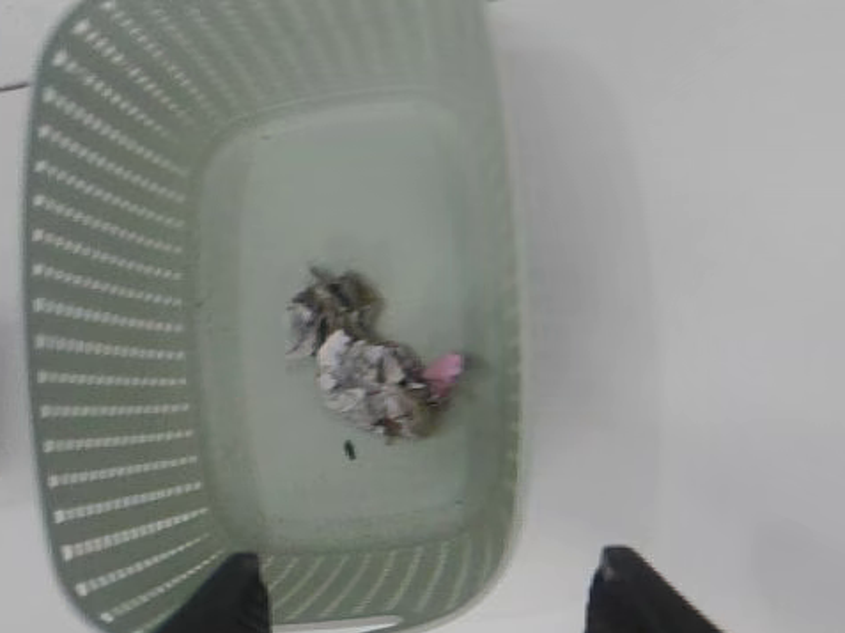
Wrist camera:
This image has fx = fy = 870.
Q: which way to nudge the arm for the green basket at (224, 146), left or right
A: Left
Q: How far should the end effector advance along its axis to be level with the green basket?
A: 272 millimetres
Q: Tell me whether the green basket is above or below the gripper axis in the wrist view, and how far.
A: Up 17 millimetres
